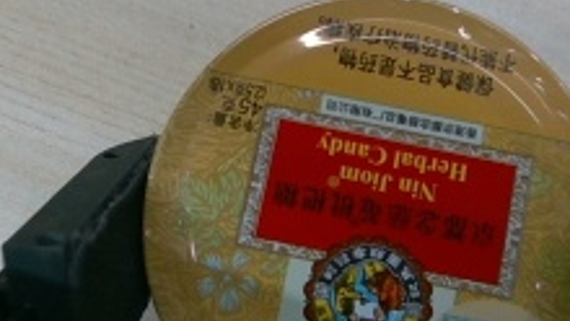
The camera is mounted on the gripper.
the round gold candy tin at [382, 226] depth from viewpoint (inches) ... 2.7
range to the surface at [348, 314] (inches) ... 2.7
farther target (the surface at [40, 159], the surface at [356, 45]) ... surface at [40, 159]
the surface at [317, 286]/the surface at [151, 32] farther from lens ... surface at [151, 32]
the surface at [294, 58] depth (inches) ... 2.8
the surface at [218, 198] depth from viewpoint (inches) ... 2.8
